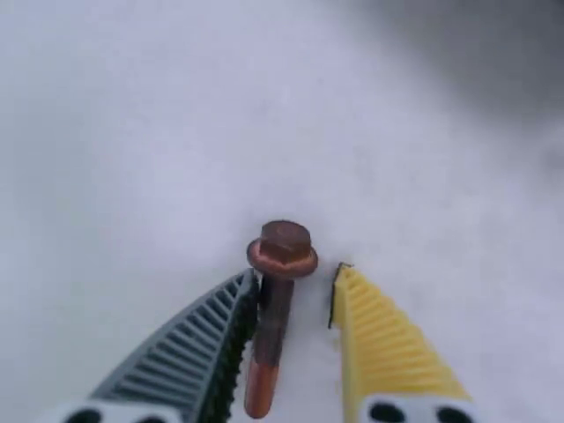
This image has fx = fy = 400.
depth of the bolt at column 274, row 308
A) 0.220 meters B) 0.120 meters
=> B) 0.120 meters
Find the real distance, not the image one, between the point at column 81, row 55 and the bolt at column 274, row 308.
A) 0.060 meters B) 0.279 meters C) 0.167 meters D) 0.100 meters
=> D) 0.100 meters
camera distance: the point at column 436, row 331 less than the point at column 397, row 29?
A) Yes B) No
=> B) No
